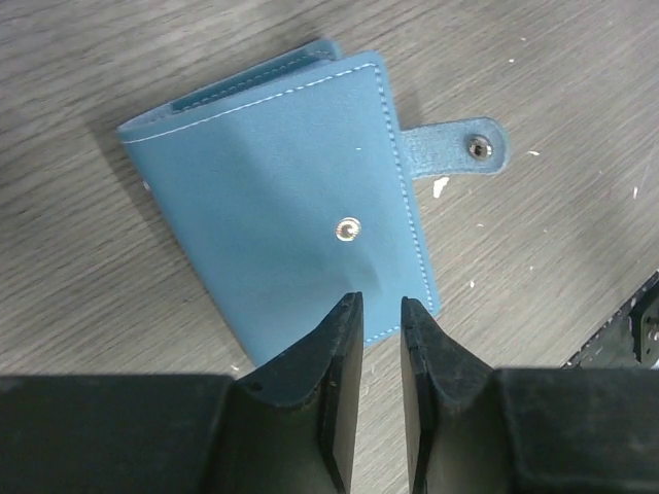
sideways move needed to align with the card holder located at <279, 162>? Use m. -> left by 0.029
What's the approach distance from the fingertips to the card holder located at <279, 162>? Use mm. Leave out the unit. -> 22
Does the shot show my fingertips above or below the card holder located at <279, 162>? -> below
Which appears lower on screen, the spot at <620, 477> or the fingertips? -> the spot at <620, 477>
